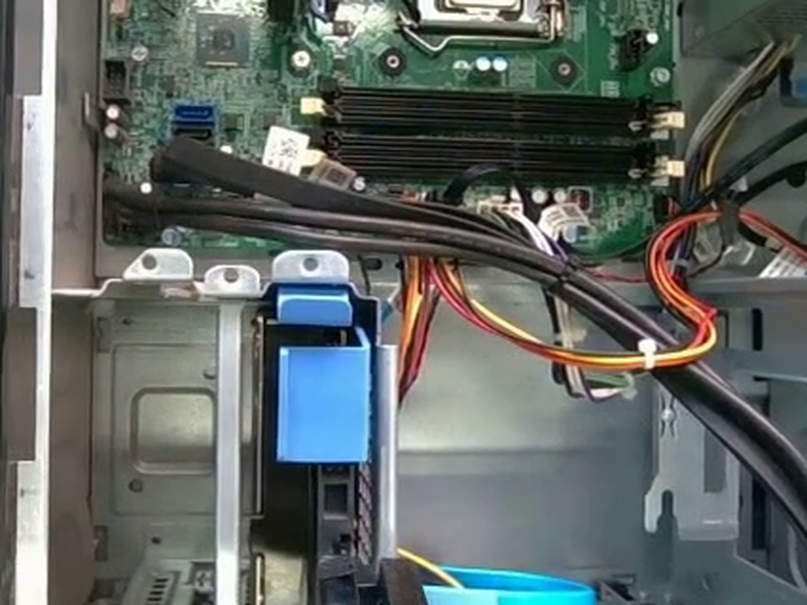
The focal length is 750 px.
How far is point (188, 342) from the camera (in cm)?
31.9
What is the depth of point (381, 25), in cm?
31.6
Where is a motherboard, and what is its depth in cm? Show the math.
Position in the image: (427, 2)
Edges: (103, 39), (671, 39)
Size in the image = 671 - 103 = 568 px
Real size: about 24.4 cm
Depth = focal length * real size / size in the image = 750 * 24.4 / 568 = 32.2 cm
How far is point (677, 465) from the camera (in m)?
0.279
